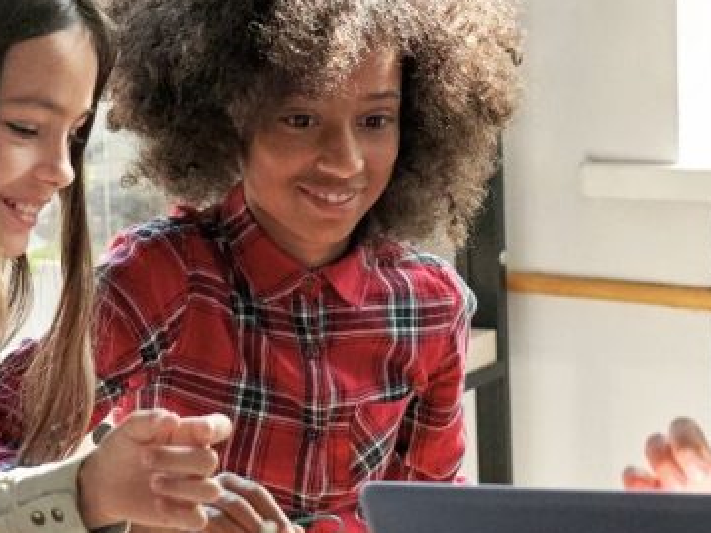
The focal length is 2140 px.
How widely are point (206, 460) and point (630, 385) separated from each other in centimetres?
143

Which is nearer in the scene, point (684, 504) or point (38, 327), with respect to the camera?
point (684, 504)

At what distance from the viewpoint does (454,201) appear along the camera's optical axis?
2210 millimetres

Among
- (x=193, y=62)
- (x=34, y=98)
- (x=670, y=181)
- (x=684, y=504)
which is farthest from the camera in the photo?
(x=670, y=181)

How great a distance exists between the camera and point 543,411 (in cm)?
296

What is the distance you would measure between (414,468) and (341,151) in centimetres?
35

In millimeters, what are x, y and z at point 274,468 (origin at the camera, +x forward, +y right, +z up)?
(2061, -78, -195)

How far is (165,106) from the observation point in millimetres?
2143

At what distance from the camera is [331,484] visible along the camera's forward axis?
2072 mm

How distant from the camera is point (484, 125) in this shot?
2.19m

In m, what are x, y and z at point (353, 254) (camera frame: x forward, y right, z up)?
(2.13, 0.00, 0.01)

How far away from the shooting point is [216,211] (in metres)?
2.12

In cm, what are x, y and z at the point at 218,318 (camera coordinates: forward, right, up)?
(206, -13, -5)

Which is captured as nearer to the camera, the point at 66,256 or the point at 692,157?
the point at 66,256

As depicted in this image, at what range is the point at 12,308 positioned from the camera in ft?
6.15

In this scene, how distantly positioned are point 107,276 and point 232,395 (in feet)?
0.54

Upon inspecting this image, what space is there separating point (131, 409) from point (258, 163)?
10.7 inches

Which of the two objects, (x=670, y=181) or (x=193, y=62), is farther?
(x=670, y=181)

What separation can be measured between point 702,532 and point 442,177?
3.16 feet

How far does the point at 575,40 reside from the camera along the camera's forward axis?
2.79 metres

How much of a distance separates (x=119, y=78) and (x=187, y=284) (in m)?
0.25

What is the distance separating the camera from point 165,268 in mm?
2065

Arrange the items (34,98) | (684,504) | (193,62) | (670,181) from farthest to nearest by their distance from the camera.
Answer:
(670,181) > (193,62) > (34,98) > (684,504)
